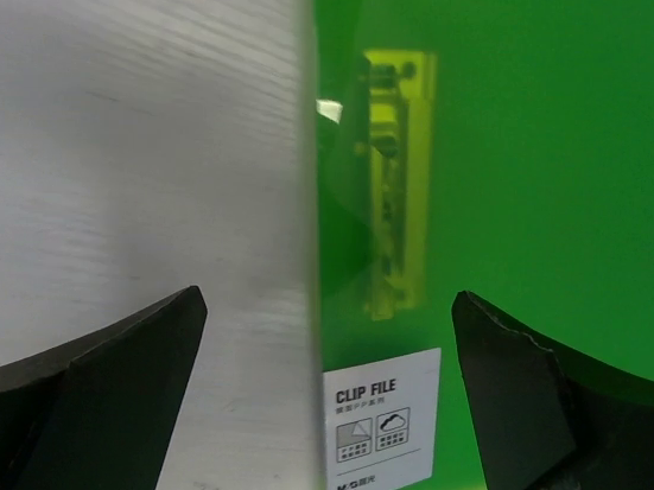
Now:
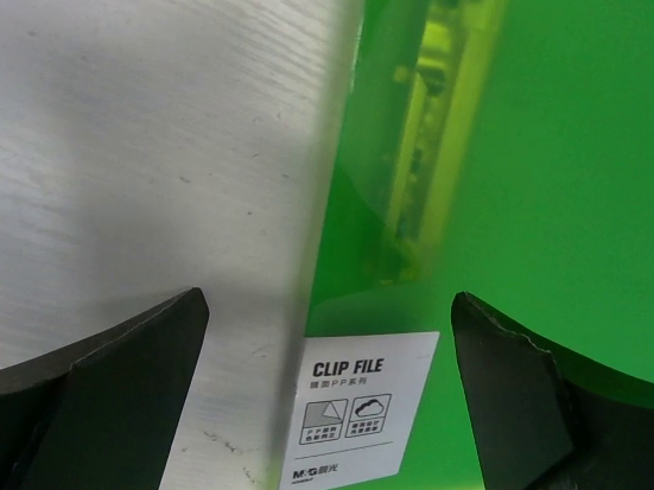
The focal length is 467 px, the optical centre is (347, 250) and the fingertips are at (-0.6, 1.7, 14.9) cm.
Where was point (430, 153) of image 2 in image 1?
[398, 205]
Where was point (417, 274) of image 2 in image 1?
[409, 303]
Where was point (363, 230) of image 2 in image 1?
[355, 268]
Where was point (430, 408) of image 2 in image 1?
[447, 415]
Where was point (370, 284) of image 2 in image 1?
[370, 318]
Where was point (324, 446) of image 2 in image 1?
[359, 461]
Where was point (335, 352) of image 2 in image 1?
[351, 380]
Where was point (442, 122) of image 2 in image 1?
[402, 177]
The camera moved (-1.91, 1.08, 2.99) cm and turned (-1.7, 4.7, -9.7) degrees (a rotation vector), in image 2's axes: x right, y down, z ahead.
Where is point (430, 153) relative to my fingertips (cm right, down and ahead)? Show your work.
Match in image 1: (398, 205)
Lens distortion: small
Corrected for the turn = (398, 205) rotated by (1.7, -4.7, 9.7) degrees = (368, 197)
Shift in x = 368 - 430 = -62 px
Pixels from centre = 368 - 347 = 21 px
Depth = (focal length · move right - pixels from centre · move ahead) / shift = (467 · (-1.91) - 21 · 2.99) / (-62) = (-891.97 - 62.79) / (-62) = -954.76 / (-62) = 15.4 cm
Right of the camera = (x - centre x) · depth / focal length = (430 - 347) · 15.4 / 467 = 2.7 cm
Down from the camera = (y - centre y) · depth / focal length = (153 - 250) · 15.4 / 467 = -3.2 cm
From the fingertips = (right, down, depth) - fingertips = (2.7, -3.2, 15.4) - (-0.6, 1.7, 14.9) = (3.3, -4.9, 0.5) cm
Between the fingers? no
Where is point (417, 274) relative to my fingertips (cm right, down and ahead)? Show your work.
Match in image 1: (409, 303)
Lens distortion: small
Corrected for the turn = (409, 303) rotated by (1.7, -4.7, 9.7) degrees = (362, 295)
Shift in x = 362 - 417 = -55 px
Pixels from centre = 362 - 347 = 15 px
Depth = (focal length · move right - pixels from centre · move ahead) / shift = (467 · (-1.91) - 15 · 2.99) / (-55) = (-891.97 - 44.85) / (-55) = -936.82 / (-55) = 17.0 cm
Right of the camera = (x - centre x) · depth / focal length = (417 - 347) · 17.0 / 467 = 2.5 cm
Down from the camera = (y - centre y) · depth / focal length = (274 - 250) · 17.0 / 467 = 0.9 cm
From the fingertips = (right, down, depth) - fingertips = (2.5, 0.9, 17.0) - (-0.6, 1.7, 14.9) = (3.1, -0.8, 2.1) cm
Between the fingers? no
